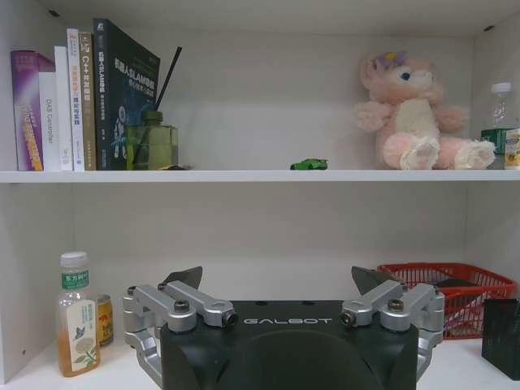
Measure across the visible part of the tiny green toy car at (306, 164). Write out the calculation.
Physical span ~ 7.3 cm
Edge pixels: (292, 164), (327, 164)
Span in pixels = 327 - 292 = 35 px
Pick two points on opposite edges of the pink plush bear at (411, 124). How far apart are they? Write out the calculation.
Physical span ~ 18.6 cm
Edge pixels: (377, 152), (441, 101)
Span in pixels = sqrt((441 - 377)**2 + (152 - 101)**2) = 82 px
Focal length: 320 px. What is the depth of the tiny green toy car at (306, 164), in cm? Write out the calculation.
Distance = focal length * physical span / span in pixels = 320 * 7.3 / 35 = 66.7 cm
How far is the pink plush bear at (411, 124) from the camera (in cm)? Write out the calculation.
Distance = focal length * physical span / span in pixels = 320 * 18.6 / 82 = 72.6 cm
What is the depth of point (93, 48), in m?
0.54
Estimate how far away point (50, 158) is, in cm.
55.5
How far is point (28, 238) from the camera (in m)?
0.58
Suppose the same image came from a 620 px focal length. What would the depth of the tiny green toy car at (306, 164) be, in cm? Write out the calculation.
Distance = focal length * physical span / span in pixels = 620 * 7.3 / 35 = 129.3 cm
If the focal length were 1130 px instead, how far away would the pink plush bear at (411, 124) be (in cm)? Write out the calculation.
Distance = focal length * physical span / span in pixels = 1130 * 18.6 / 82 = 256.3 cm
